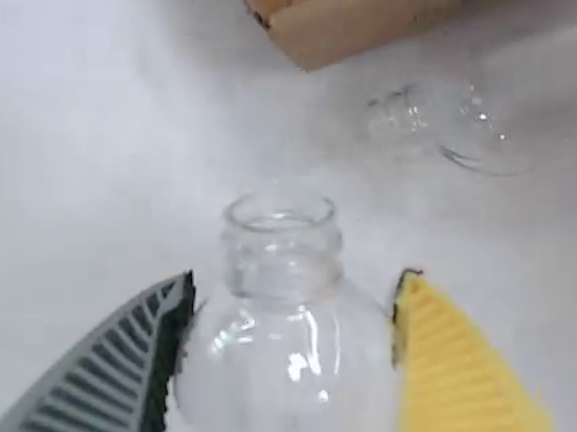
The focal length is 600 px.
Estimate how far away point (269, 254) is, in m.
0.11
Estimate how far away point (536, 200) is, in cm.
16.8
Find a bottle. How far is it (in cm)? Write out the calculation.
Pixel: (285, 383)
Edges: (183, 352), (391, 352)
Size in the image = 391 - 183 = 208 px
True size ≈ 3.8 cm
Distance = focal length · true size / size in the image = 600 · 3.8 / 208 = 11.0 cm
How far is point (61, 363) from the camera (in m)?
0.10
